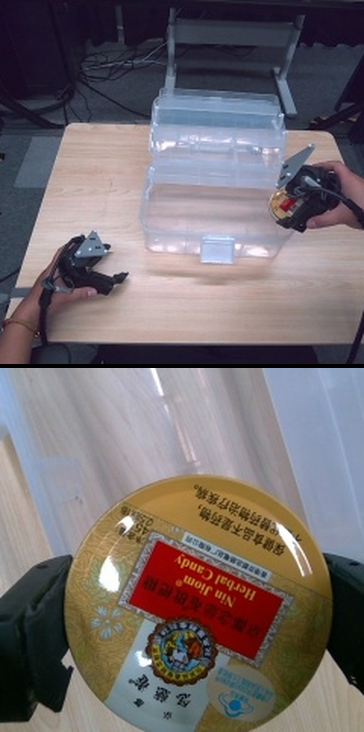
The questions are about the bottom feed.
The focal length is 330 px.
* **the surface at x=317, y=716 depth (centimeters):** 29
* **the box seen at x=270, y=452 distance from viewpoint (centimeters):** 27
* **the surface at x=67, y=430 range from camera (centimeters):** 23
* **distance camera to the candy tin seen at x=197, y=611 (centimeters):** 8
